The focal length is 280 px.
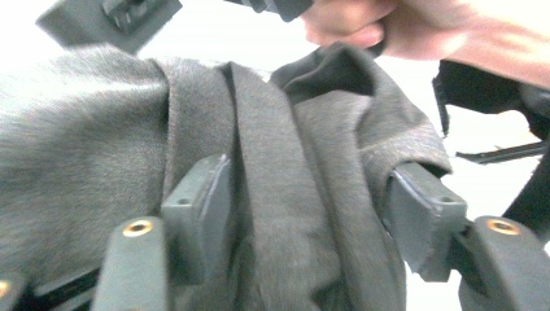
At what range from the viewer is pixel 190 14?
0.423 m

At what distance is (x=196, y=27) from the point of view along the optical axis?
39.9 centimetres
